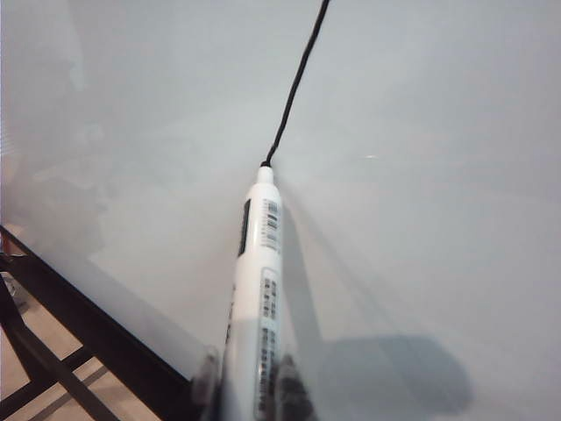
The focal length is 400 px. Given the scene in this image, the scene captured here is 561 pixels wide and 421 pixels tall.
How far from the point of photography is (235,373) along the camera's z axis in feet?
0.323

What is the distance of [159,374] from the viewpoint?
14.96 inches

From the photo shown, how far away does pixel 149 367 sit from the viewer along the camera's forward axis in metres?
0.387

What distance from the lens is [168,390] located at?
0.367 metres

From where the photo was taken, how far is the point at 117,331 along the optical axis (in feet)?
1.380

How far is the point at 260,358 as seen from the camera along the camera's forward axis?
0.102 meters

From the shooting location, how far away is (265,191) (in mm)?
154

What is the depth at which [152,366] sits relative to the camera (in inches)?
15.26

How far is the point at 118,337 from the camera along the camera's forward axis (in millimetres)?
415
